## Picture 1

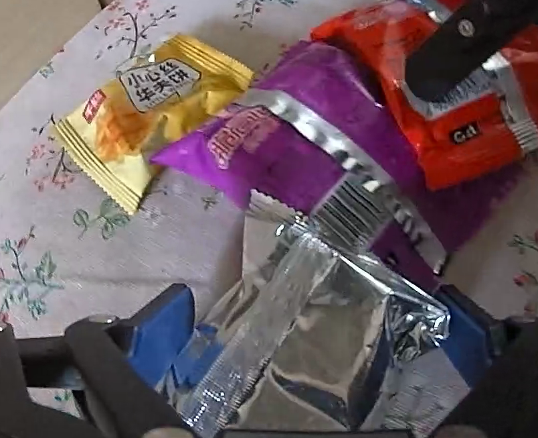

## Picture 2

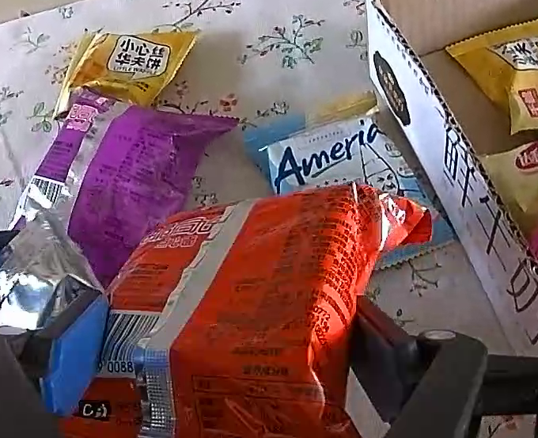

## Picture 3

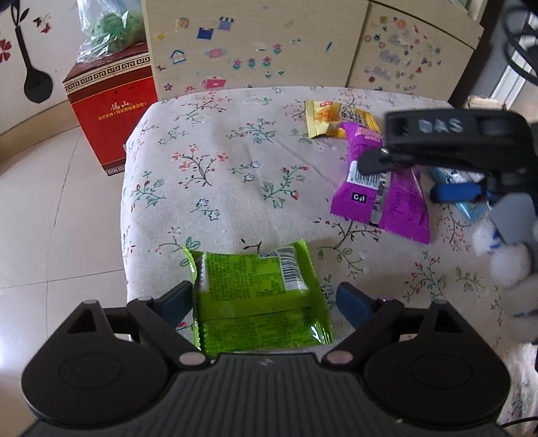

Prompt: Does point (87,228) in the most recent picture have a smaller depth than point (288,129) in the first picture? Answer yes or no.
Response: no

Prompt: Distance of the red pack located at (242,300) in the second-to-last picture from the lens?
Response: 116 mm

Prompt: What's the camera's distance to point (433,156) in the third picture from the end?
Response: 153 mm

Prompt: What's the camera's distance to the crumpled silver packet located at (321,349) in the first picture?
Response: 132 mm

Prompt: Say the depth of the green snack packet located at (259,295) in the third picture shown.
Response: 132 mm

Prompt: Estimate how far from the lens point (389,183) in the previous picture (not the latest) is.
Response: 264 mm

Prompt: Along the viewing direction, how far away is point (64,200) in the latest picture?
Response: 503 mm

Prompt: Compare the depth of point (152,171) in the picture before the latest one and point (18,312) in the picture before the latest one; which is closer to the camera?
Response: point (18,312) in the picture before the latest one

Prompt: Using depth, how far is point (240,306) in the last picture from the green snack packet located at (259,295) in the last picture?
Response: 11 mm

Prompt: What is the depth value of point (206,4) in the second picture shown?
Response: 375 mm

